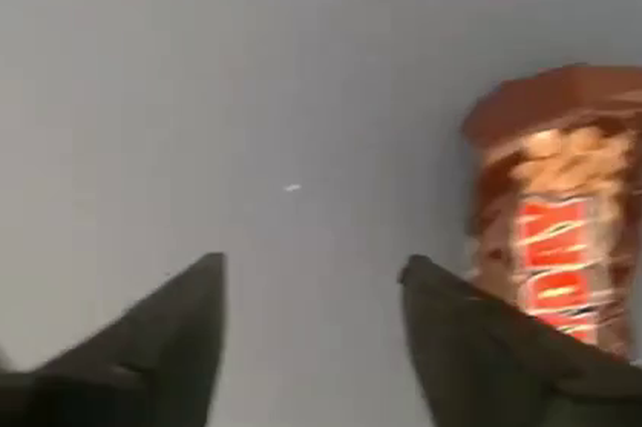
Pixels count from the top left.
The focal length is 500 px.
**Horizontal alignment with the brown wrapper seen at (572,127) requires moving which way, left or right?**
right

